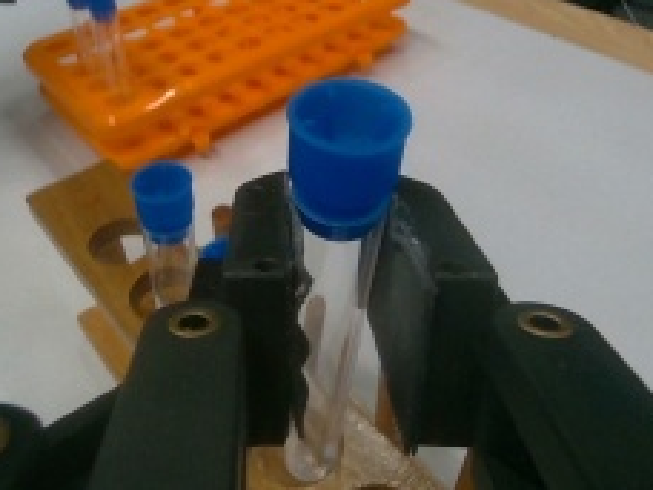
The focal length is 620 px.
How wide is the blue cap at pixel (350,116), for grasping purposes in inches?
0.5 inches.

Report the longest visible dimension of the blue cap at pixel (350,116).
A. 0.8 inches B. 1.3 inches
A. 0.8 inches

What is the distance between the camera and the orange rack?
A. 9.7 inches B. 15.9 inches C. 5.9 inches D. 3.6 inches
B. 15.9 inches

